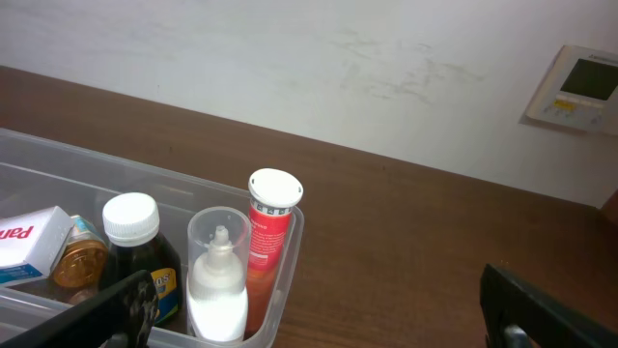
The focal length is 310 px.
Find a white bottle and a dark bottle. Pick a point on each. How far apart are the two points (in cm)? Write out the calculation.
White bottle: at (217, 303), depth ~ 16.7 cm
Dark bottle: at (142, 250), depth ~ 19.9 cm
Difference in the image plane ~ 6.1 cm
Depth difference = 19.9 - 16.7 = 3.2 cm
Distance = sqrt(difference in the image plane**2 + depth difference**2) = sqrt(6.1**2 + 3.2**2) = 6.9 cm
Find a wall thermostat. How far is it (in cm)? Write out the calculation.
Position in the image: (574, 102)
Edge pixels: (569, 125), (586, 48)
Apparent size = sqrt((586 - 569)**2 + (125 - 48)**2) = 79 px
Real size ~ 12.4 cm
Distance = focal length * real size / apparent size = 310 * 12.4 / 79 = 48.7 cm
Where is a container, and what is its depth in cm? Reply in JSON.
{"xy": [63, 175], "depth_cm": 27.0}
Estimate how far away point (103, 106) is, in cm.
57.0
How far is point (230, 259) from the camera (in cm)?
16.9
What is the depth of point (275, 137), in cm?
60.4
